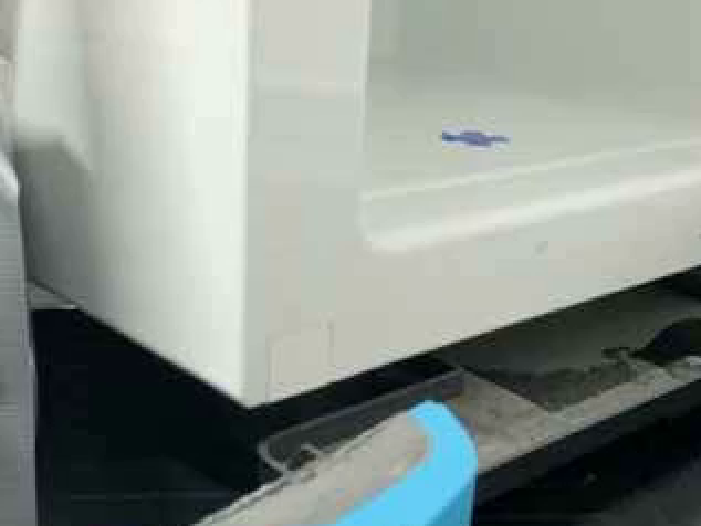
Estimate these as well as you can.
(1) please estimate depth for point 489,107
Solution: ~41.4cm.
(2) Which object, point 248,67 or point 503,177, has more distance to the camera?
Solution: Point 503,177.
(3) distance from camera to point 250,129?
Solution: ~20.2cm.
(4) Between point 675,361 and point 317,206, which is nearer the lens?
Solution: Point 317,206.
